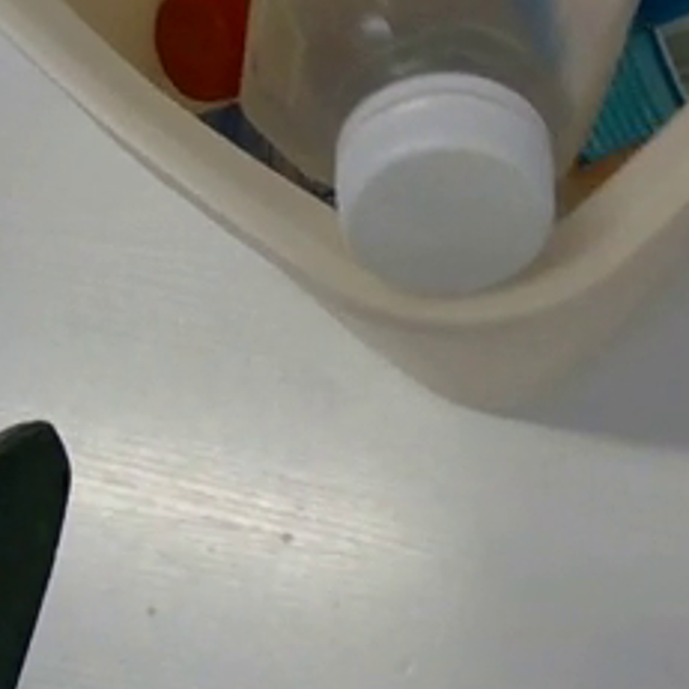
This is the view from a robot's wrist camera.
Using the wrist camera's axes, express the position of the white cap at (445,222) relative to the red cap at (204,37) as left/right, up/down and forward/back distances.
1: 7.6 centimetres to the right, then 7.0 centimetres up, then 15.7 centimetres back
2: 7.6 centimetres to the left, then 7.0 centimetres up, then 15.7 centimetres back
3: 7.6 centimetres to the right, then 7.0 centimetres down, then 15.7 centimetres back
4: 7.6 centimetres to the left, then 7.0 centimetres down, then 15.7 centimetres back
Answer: 3
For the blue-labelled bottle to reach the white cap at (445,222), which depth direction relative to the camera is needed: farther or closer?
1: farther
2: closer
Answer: 2
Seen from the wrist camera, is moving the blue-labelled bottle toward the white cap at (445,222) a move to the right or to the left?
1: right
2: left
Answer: 2
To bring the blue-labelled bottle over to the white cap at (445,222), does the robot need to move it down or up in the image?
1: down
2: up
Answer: 1
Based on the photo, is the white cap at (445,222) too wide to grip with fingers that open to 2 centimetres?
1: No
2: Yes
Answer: 2
